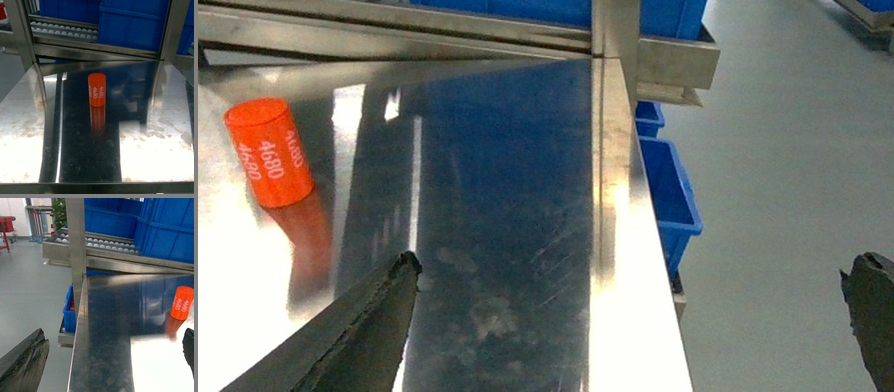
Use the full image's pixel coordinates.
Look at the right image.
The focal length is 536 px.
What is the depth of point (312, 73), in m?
0.724
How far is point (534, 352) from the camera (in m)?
0.329
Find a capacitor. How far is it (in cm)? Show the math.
Location: (268, 151)
Endpoints: (251, 99), (289, 205)
Span in pixels = √((289 - 251)² + (205 - 99)²) = 113 px
True span ≈ 9.4 cm
Depth = focal length · true span / span in pixels = 536 · 9.4 / 113 = 44.6 cm
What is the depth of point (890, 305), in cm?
8.4
